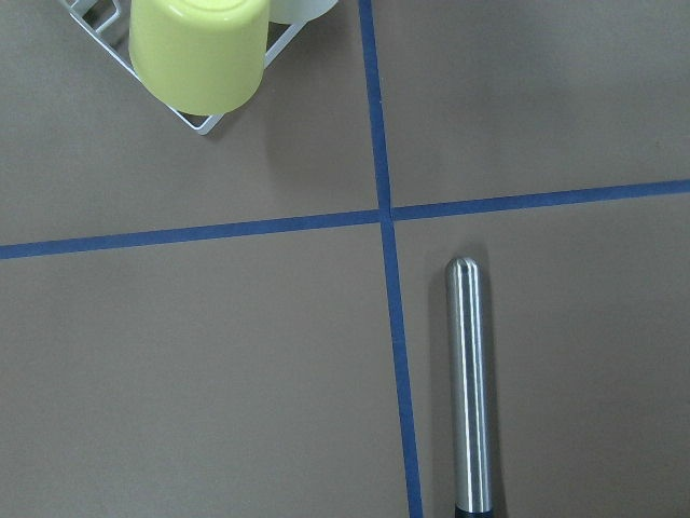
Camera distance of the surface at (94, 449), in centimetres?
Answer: 36.7 cm
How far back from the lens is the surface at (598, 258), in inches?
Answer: 14.5 in
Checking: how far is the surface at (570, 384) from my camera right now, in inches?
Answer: 14.4 in
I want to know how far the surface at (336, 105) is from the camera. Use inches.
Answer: 14.7 in
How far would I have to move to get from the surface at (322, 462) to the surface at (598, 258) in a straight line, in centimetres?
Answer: 25.1 cm
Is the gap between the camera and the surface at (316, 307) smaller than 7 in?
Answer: no
